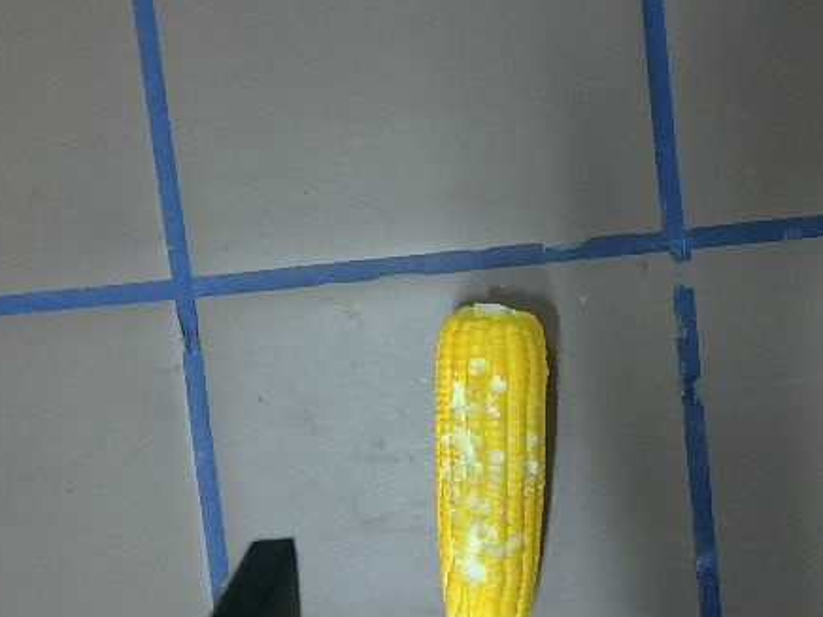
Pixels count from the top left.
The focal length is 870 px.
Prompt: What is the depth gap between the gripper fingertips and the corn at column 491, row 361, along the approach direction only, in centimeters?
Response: Around 21.1 cm

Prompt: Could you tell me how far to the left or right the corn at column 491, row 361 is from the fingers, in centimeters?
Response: 1.2 cm left

